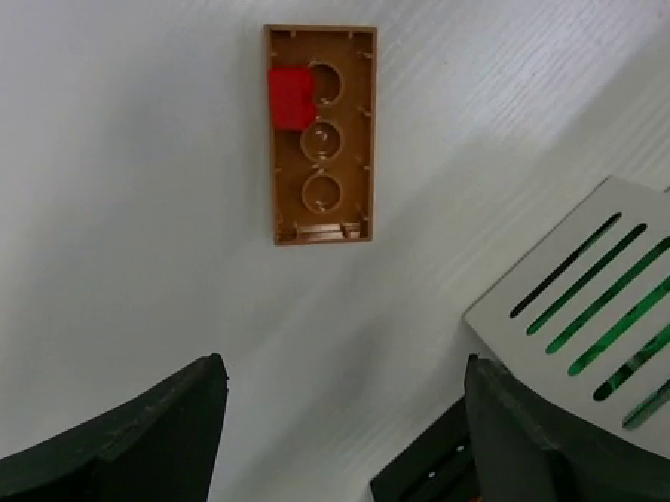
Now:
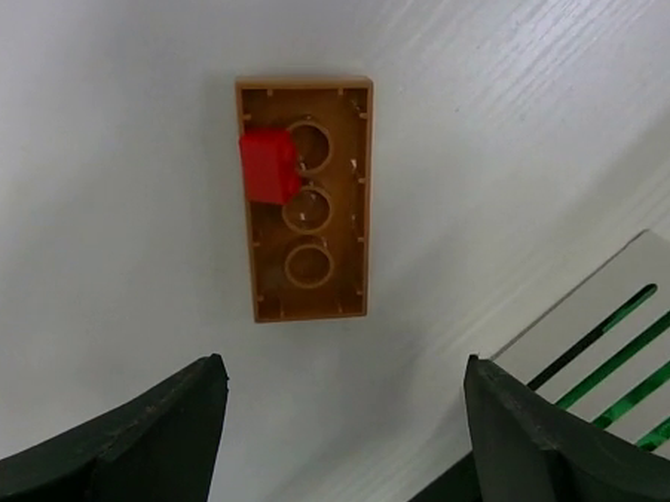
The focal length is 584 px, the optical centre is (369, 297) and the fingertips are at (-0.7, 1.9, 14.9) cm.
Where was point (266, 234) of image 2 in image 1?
[286, 162]
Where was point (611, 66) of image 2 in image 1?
[571, 28]
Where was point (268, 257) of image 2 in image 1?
[287, 183]
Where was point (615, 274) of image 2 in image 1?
[587, 214]
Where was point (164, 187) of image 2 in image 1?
[199, 123]
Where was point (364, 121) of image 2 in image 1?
[370, 61]
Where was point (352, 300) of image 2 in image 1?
[360, 226]
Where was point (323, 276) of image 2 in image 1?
[334, 203]
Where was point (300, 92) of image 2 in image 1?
[318, 35]
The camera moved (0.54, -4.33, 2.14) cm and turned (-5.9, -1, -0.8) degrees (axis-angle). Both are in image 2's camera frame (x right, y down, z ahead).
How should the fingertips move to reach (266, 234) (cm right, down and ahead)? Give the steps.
Same point in image 1: (286, 162)
Lens distortion: small
Without the rotation = (286, 162) rotated by (5.9, 1, 0.8) degrees = (296, 96)
Shift in y = 96 - 234 = -138 px
Pixels from centre = 96 - 297 = -201 px
Depth = (focal length · move down - pixels from centre · move ahead) / shift = (584 · (-4.33) - (-201) · 2.14) / (-138) = (-2528.72 - (-430.14)) / (-138) = -2098.58 / (-138) = 15.2 cm
Right of the camera = (x - centre x) · depth / focal length = (266 - 369) · 15.2 / 584 = -2.7 cm
Down from the camera = (y - centre y) · depth / focal length = (234 - 297) · 15.2 / 584 = -1.6 cm
Offset = (right, down, depth) - fingertips = (-2.7, -1.6, 15.2) - (-0.7, 1.9, 14.9) = (-2.0, -3.5, 0.3) cm
Between the fingers? no
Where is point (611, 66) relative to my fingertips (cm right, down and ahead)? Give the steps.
Same point in image 1: (571, 28)
Lens distortion: small
Without the rotation = (571, 28) rotated by (5.9, 1, 0.8) degrees = (599, -48)
Shift in y = -48 - 66 = -114 px
Pixels from centre = -48 - 297 = -345 px
Depth = (focal length · move down - pixels from centre · move ahead) / shift = (584 · (-4.33) - (-345) · 2.14) / (-114) = (-2528.72 - (-738.3)) / (-114) = -1790.42 / (-114) = 15.7 cm
Right of the camera = (x - centre x) · depth / focal length = (611 - 369) · 15.7 / 584 = 6.5 cm
Down from the camera = (y - centre y) · depth / focal length = (66 - 297) · 15.7 / 584 = -6.2 cm
Offset = (right, down, depth) - fingertips = (6.5, -6.2, 15.7) - (-0.7, 1.9, 14.9) = (7.2, -8.1, 0.8) cm
Between the fingers? no
